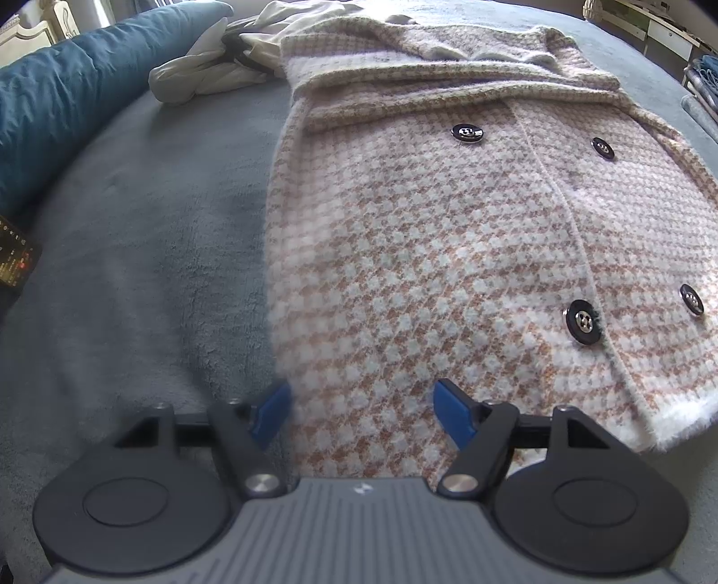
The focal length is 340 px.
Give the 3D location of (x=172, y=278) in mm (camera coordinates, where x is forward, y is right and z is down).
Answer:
(246, -159, -23)

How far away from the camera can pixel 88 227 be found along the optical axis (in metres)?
0.303

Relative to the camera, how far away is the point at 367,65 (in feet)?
1.019

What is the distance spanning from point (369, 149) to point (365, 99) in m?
0.074

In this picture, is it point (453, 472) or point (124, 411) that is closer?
point (453, 472)

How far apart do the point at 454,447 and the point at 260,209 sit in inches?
9.35

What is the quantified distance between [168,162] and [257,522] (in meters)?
0.415

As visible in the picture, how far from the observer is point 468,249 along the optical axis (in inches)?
8.52

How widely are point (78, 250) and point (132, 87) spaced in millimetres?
510

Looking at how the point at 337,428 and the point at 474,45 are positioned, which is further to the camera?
the point at 474,45

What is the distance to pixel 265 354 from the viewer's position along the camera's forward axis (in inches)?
8.33

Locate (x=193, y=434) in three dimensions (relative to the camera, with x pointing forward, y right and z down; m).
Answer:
(0.090, -0.054, 0.041)

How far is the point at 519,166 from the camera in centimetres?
25.3

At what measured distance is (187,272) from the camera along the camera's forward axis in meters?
0.247

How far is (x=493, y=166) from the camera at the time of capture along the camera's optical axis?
254 millimetres

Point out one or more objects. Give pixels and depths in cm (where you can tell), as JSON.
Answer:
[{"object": "teal pillow", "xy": [67, 99]}, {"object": "crumpled cream garment", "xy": [210, 72], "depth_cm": 41.0}, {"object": "grey fleece blanket", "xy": [134, 269], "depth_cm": 25.7}]

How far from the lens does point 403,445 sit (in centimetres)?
16.9

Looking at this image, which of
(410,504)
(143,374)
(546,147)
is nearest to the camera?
(410,504)
